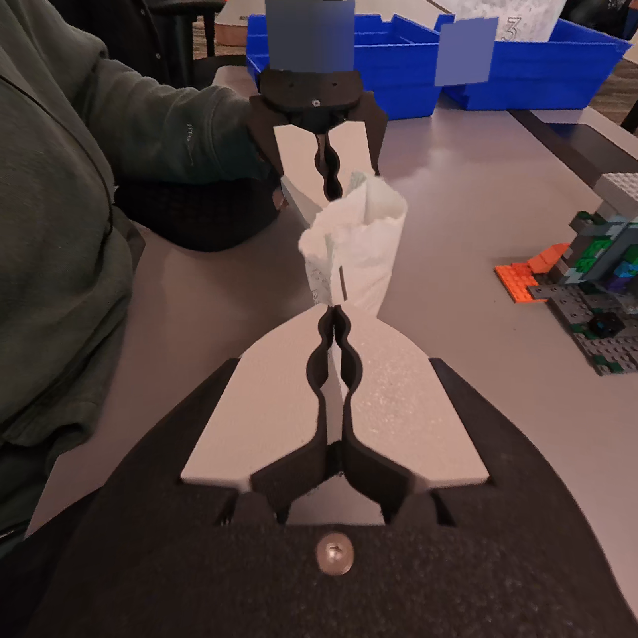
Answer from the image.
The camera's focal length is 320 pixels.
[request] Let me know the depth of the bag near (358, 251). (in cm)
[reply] 13.7
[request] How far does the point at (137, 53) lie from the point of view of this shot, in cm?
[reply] 106.9
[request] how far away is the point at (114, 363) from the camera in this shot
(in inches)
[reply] 9.6
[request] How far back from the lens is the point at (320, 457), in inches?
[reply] 2.9
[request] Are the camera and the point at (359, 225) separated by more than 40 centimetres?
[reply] Nope
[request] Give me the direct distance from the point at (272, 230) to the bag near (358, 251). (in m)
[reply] 0.234
